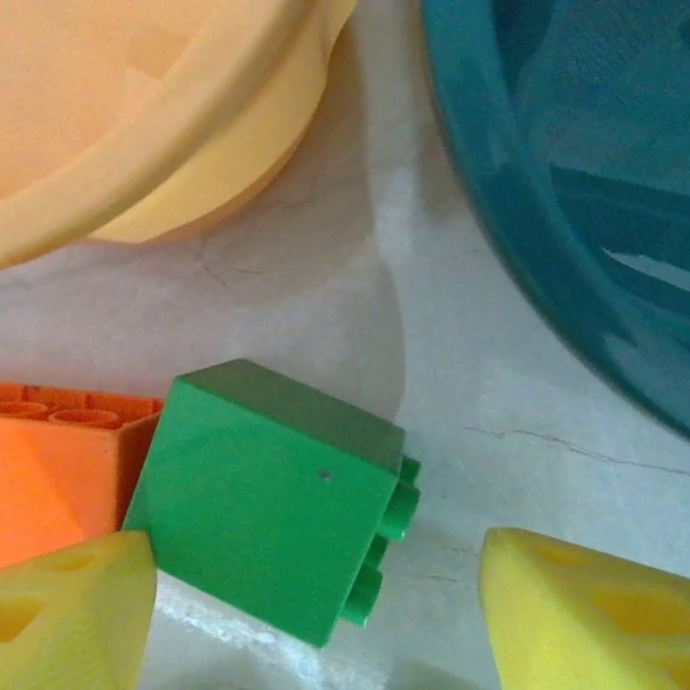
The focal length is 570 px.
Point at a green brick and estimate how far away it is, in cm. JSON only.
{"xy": [275, 495], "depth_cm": 8.5}
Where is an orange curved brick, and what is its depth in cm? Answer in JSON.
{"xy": [3, 489], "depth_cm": 9.6}
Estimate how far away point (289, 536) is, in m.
0.086
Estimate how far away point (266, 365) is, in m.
0.120
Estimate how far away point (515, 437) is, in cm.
11.2
